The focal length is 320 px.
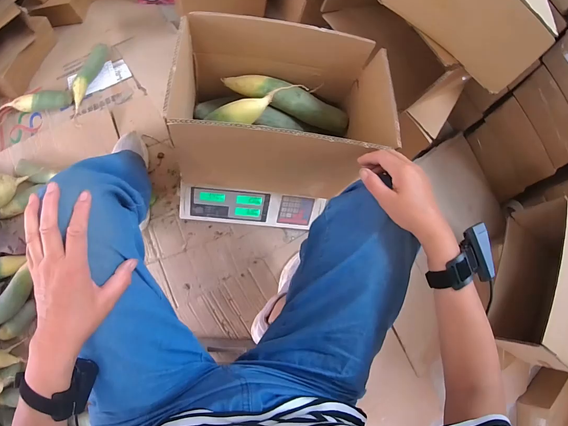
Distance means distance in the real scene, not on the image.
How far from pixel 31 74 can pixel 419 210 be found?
3.602 ft

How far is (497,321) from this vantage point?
26.69 inches

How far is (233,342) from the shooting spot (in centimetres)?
70.9

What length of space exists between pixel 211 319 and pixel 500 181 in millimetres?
1018

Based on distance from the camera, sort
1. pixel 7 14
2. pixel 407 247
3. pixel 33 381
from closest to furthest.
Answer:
1. pixel 33 381
2. pixel 407 247
3. pixel 7 14

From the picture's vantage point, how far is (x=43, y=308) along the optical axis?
233mm

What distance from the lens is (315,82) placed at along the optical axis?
606 mm

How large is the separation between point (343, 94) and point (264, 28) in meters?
0.24

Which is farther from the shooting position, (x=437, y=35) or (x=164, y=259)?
(x=164, y=259)

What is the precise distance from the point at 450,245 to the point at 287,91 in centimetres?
40.4

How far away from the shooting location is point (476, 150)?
98.6 cm

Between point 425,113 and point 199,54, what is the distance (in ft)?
1.77

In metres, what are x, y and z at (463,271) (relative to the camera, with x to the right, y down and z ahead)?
(0.211, 0.066, 0.328)

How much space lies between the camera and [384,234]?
386 mm

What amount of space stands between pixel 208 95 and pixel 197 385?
562 mm

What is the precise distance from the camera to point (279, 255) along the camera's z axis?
2.582 feet

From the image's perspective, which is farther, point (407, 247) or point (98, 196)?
point (407, 247)

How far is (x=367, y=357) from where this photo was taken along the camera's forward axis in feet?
1.33

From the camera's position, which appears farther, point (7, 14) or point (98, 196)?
point (7, 14)

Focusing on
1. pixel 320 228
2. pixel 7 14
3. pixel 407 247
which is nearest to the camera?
pixel 407 247

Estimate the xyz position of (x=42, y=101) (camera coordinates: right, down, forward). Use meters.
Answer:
(-0.662, -0.323, 0.679)

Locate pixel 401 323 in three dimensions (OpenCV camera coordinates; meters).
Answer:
(0.339, 0.302, 0.823)

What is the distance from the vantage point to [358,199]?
416mm
